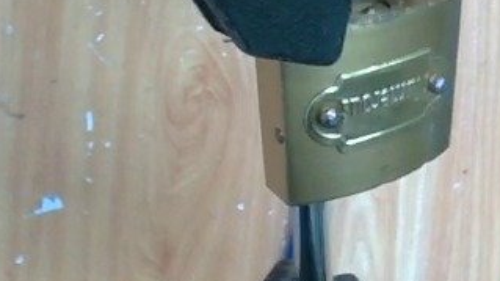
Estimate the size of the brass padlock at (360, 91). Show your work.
Physical span ≈ 2.9 cm
Opposite edges: (258, 100), (455, 84)
Apparent span = sqrt((455 - 258)^2 + (100 - 84)^2) = 198 px
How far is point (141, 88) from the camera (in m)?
0.310
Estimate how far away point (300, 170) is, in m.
0.092
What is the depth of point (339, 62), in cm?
8.6
